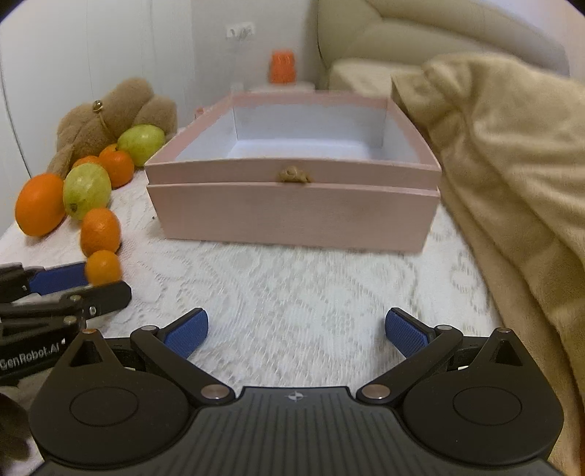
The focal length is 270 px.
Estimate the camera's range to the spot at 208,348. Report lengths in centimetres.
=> 14.0 cm
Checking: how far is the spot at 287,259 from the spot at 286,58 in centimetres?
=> 150.0 cm
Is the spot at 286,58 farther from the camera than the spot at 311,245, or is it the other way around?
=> the spot at 286,58
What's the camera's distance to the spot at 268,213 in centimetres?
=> 17.7 cm
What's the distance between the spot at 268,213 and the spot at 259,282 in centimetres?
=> 4.5 cm
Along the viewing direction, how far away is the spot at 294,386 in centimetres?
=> 12.5 cm
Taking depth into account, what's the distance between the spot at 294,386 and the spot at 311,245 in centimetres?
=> 9.9 cm
